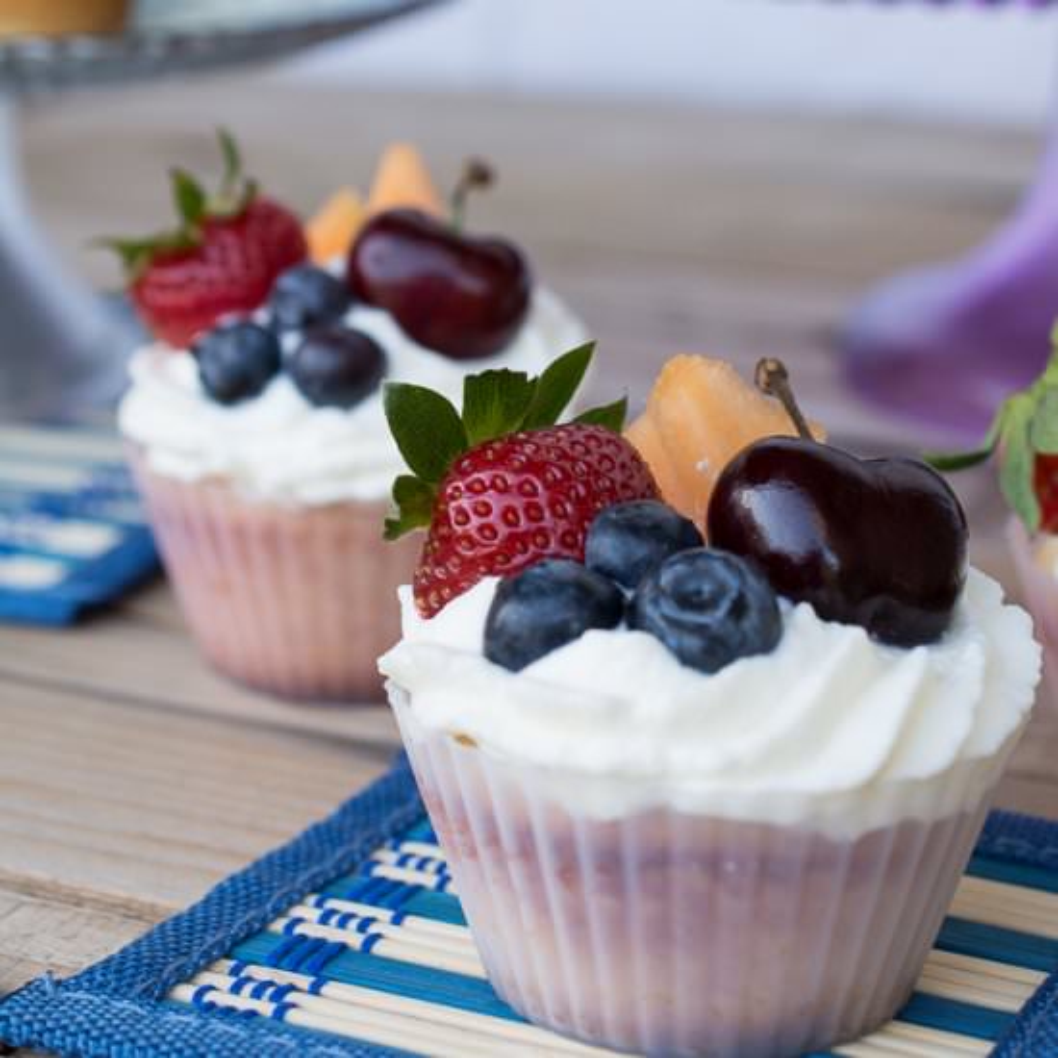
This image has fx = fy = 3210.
Q1. what depth is the blueberry near (x=708, y=608) at
A1. Its depth is about 13.5 inches.

Q2. what depth is the red strawberry near (x=504, y=474) at
A2. Its depth is about 14.4 inches.

Q3. what depth is the orange melon piece near (x=703, y=428) at
A3. Its depth is about 15.0 inches.

Q4. what depth is the cherry near (x=845, y=529) at
A4. Its depth is about 13.8 inches.

Q5. what depth is the spot at pixel (x=835, y=741) at
A5. Its depth is about 13.6 inches.

